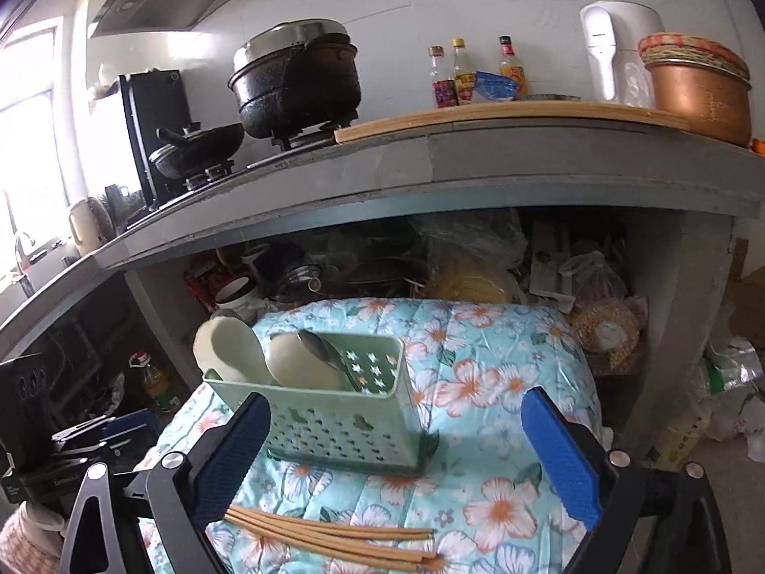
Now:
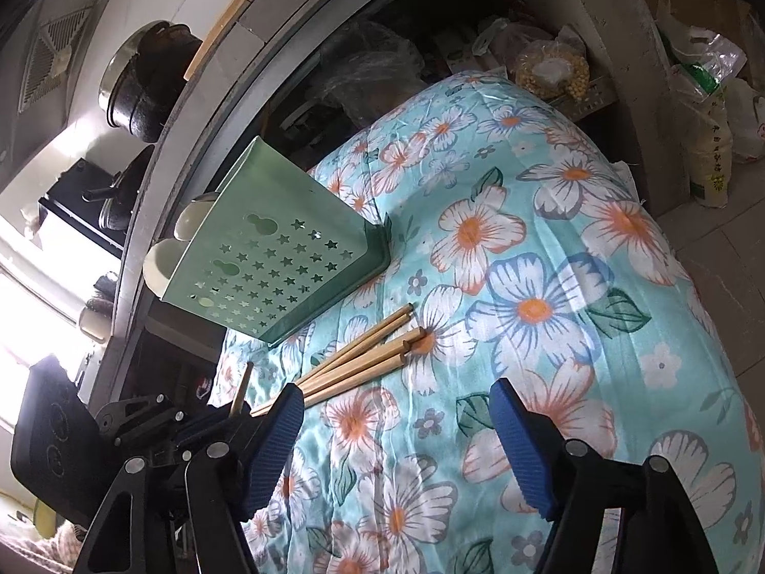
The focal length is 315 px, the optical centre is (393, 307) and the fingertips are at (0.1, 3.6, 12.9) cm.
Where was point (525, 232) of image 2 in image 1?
[535, 532]
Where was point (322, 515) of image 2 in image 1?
out of view
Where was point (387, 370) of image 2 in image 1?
[398, 567]
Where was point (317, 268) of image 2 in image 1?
[368, 454]
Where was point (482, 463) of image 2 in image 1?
out of view
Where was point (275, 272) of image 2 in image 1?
[333, 440]
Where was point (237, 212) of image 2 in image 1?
[351, 408]
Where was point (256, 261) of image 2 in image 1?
[327, 429]
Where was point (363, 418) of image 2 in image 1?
out of view
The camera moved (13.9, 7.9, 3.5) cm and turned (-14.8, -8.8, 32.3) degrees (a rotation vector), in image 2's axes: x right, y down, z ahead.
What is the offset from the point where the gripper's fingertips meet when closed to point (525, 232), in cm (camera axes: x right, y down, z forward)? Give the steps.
Same point in image 1: (535, 532)
Lens distortion: too large to triangulate
Depth by eye ≈ 15.9 cm
Right of the camera ≈ 7.3 cm
Down from the camera ≈ -4.1 cm
From the fingertips = (right, down, depth) - fingertips = (7.3, -4.1, 15.9) - (0.1, 3.6, 12.9) = (7.2, -7.7, 3.0) cm
Would the fingertips close on that exact spot? no
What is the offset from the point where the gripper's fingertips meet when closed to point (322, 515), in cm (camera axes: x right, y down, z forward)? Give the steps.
Same point in image 1: out of view, so can't triangulate
Depth by eye ≈ 17.5 cm
Right of the camera ≈ -4.8 cm
Down from the camera ≈ 14.1 cm
From the fingertips = (right, down, depth) - fingertips = (-4.8, 14.1, 17.5) - (0.1, 3.6, 12.9) = (-4.9, 10.5, 4.6) cm
Would the fingertips close on that exact spot? no
